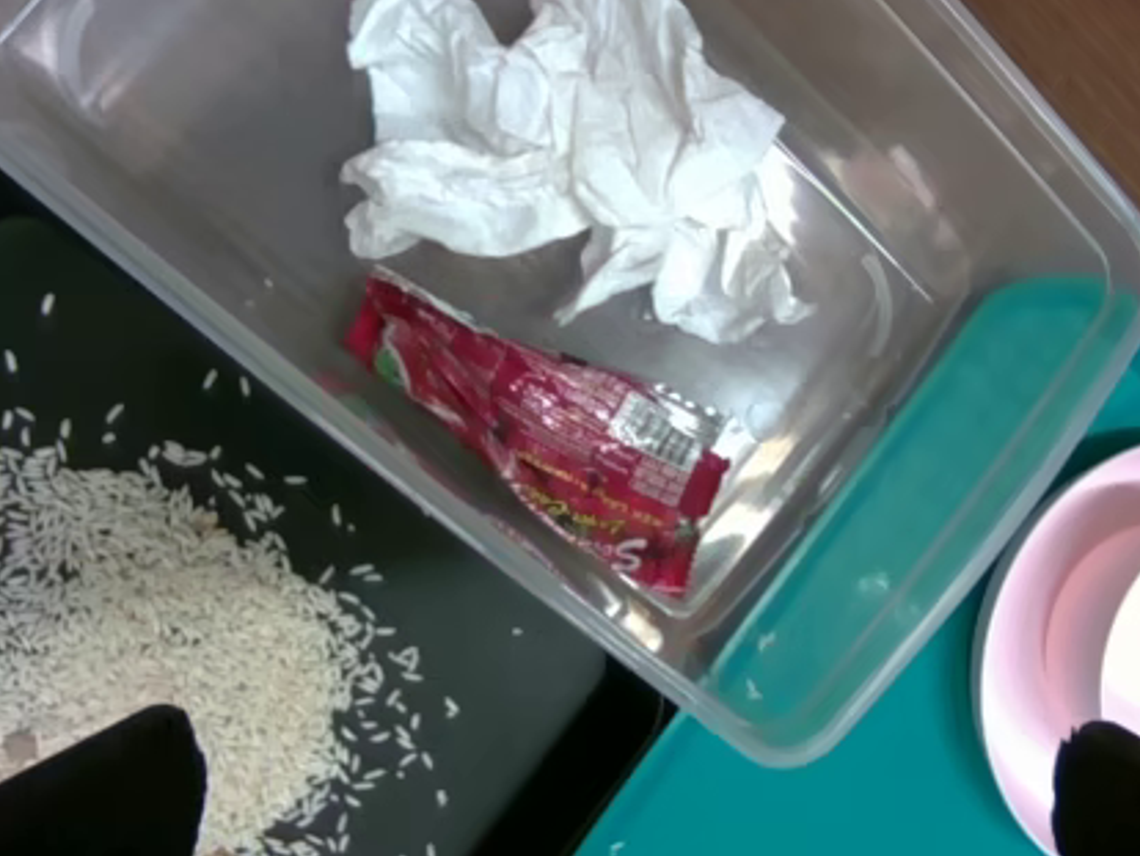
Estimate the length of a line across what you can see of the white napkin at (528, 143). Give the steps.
Actual size ≈ 12.0 cm
Edge pixels: (378, 143), (775, 143)
Size in pixels = 775 − 378 = 397 px
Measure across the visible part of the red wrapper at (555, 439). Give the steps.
Actual size ≈ 13.0 cm
Edge pixels: (350, 337), (705, 514)
Size in pixels = √((705 − 350)² + (514 − 337)²) = 397 px
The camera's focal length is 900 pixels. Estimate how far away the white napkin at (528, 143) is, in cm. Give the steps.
Distance = focal length × actual size ÷ size in pixels = 900 × 12.0 ÷ 397 = 27.2 cm
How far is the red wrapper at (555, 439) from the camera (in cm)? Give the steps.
Distance = focal length × actual size ÷ size in pixels = 900 × 13.0 ÷ 397 = 29.5 cm
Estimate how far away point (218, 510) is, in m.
0.29
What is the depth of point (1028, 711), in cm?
35.1
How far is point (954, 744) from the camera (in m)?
0.36
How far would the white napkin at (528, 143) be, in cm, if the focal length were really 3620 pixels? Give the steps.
Distance = focal length × actual size ÷ size in pixels = 3620 × 12.0 ÷ 397 = 109.4 cm
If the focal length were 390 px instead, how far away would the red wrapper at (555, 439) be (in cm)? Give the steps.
Distance = focal length × actual size ÷ size in pixels = 390 × 13.0 ÷ 397 = 12.8 cm
